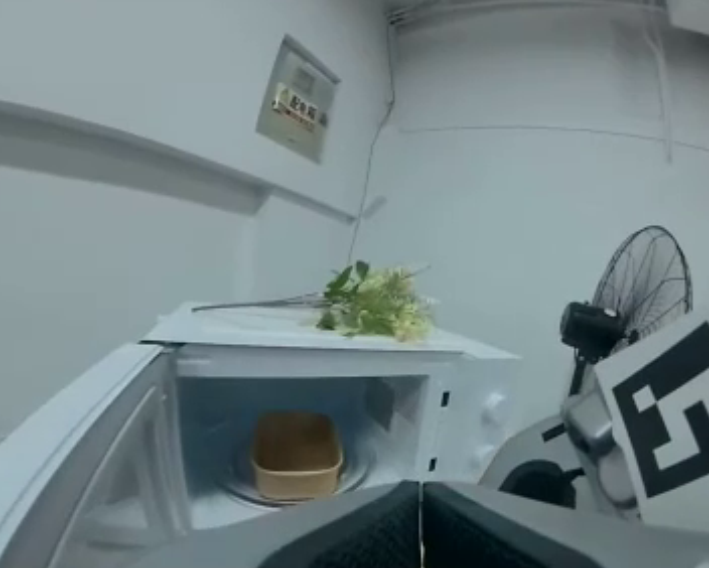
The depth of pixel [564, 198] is 1.37 meters.
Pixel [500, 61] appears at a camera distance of 1.68 meters.
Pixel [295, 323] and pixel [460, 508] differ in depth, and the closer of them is pixel [460, 508].
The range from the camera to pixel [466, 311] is 1.60 meters.
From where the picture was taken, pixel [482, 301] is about 1.55 meters away.
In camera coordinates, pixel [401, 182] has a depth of 1.96 meters.
